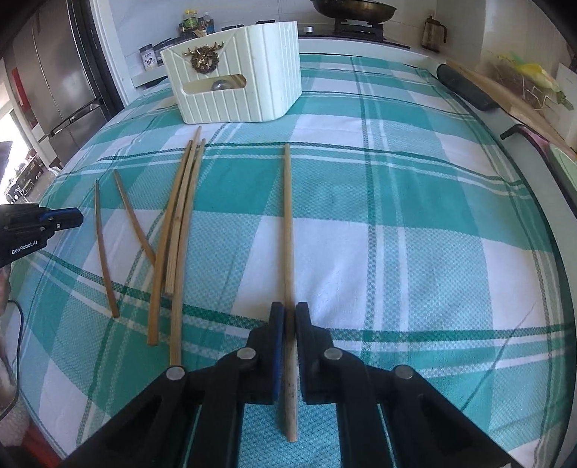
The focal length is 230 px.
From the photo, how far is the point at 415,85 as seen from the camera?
0.357 m

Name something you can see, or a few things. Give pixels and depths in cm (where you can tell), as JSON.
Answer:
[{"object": "cream ribbed utensil holder", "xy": [236, 90], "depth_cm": 22.6}, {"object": "stove", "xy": [359, 30]}, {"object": "fridge", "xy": [56, 75]}]

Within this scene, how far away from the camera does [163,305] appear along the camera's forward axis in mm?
130

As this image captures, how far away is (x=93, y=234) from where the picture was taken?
0.180 m

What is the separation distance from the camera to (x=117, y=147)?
29.1 cm

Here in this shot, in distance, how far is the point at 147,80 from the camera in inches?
23.97

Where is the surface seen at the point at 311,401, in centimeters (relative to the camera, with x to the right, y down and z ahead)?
(0.8, 5.5, 6.1)

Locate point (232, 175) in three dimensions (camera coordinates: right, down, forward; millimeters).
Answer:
(-50, -53, 200)

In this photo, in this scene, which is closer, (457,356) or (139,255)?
(457,356)

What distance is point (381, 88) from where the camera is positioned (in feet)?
1.079

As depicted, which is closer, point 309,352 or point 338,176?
point 309,352

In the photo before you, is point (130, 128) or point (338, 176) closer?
point (338, 176)

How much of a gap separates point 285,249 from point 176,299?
79mm

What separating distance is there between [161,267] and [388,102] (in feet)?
1.179

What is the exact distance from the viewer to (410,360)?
100mm

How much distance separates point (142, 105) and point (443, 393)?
0.711 metres

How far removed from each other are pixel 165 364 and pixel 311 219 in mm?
138

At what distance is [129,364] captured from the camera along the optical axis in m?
0.106
